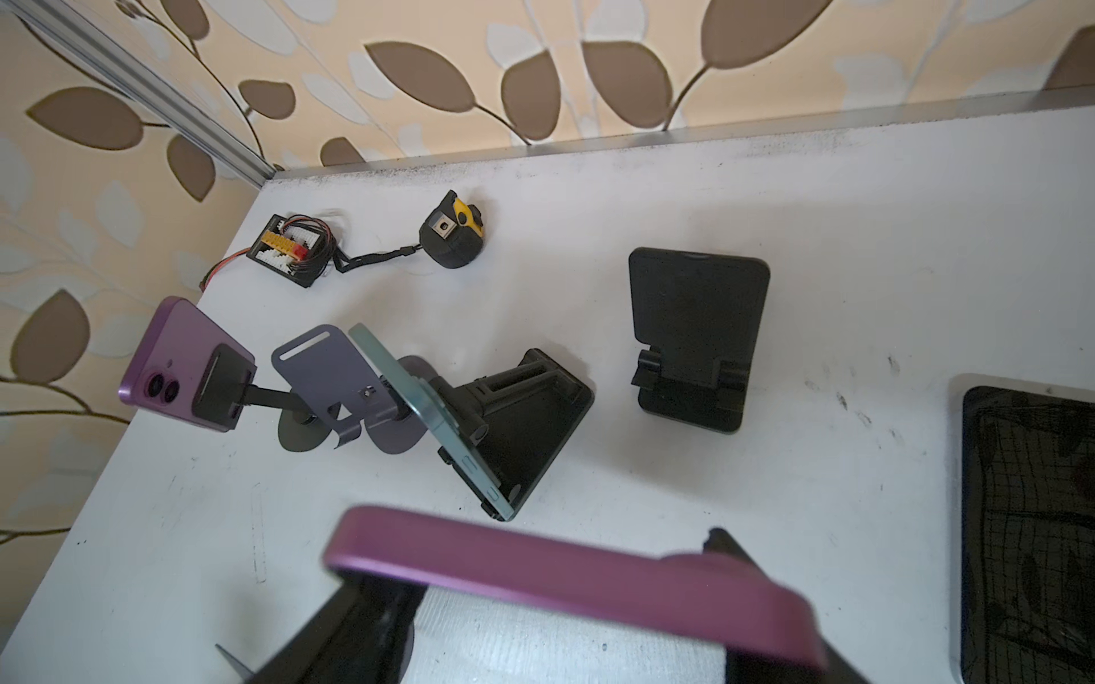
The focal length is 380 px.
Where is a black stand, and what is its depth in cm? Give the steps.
Pixel: (693, 331)
Endpoints: (635, 335), (754, 347)
Size in the image = √((754 - 635)² + (347 - 335)²) = 120 px
Actual size ≈ 6.7 cm
Depth = focal length × actual size / size in the image = 380 × 6.7 / 120 = 21.2 cm
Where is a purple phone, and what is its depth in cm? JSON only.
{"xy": [563, 574], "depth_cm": 4.8}
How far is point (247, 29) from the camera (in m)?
0.419
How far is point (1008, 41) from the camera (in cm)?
26.8
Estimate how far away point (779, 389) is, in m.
0.259
